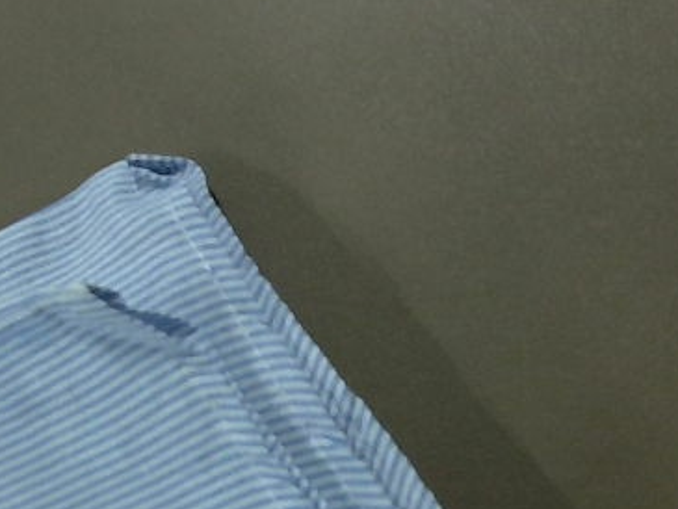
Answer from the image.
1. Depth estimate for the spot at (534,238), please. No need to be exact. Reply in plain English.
That's 181 mm.
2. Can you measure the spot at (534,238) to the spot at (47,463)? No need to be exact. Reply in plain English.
roughly 114 mm
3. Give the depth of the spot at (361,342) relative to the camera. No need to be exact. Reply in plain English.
About 187 mm from the camera.
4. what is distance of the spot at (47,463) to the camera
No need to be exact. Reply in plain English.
Depth: 181 mm.
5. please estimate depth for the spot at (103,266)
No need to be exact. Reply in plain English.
Somewhere near 191 mm.
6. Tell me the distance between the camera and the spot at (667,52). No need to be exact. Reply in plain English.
It's about 179 mm away.
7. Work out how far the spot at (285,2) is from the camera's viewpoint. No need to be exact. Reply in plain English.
About 197 mm from the camera.
